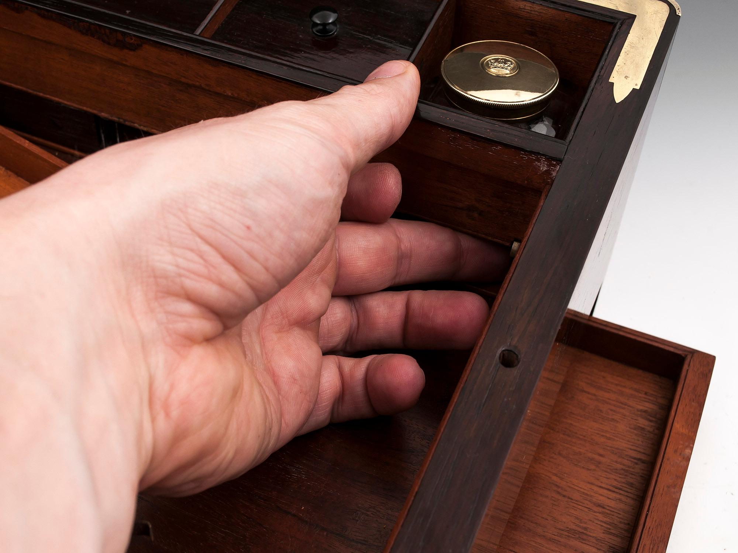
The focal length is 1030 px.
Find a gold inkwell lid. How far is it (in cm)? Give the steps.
Position in the image: (499, 79)
Endpoints: (440, 71), (557, 84)
Span in pixels = sqrt((557 - 440)**2 + (84 - 71)**2) = 118 px
Real span ~ 4.0 cm
Depth = focal length * real span / span in pixels = 1030 * 4.0 / 118 = 34.9 cm
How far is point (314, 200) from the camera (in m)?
0.29
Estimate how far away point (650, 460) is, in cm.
34.8
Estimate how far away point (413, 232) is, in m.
0.36
